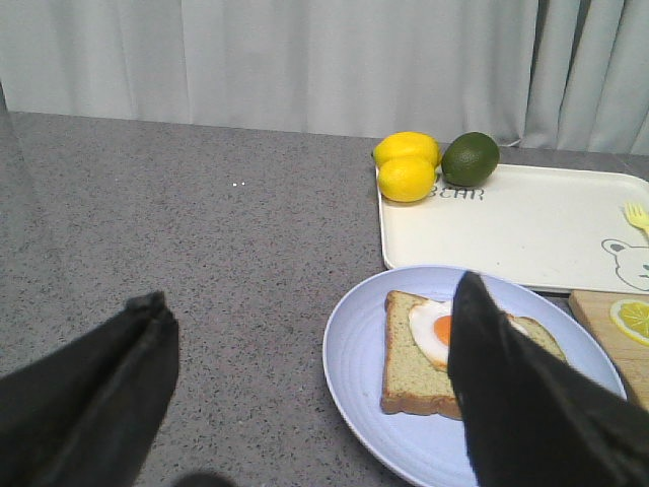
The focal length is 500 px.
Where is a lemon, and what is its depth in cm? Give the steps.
Pixel: (407, 178)
Edges: (377, 179), (435, 179)
Size in the image = 435 - 377 = 58 px
Real size ≈ 7.1 cm
Distance from the camera = focal length × real size / size in the image = 500 × 7.1 / 58 = 61.2 cm
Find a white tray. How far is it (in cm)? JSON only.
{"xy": [544, 228], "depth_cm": 59.4}
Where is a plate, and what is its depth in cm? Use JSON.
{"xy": [422, 448], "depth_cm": 35.0}
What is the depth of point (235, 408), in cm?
37.0
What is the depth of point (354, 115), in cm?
78.0
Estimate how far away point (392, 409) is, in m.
0.36
